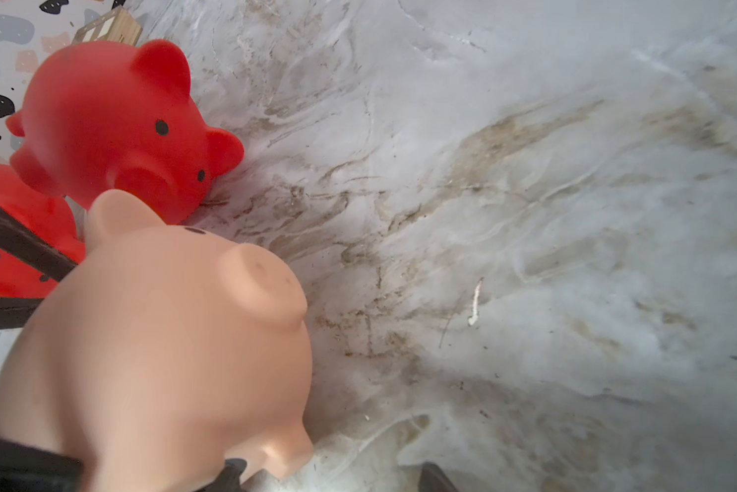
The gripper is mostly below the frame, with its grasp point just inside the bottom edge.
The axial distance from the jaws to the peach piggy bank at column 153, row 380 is 6 mm.
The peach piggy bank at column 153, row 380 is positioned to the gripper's left.
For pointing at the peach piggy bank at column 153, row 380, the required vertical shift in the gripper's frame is up.
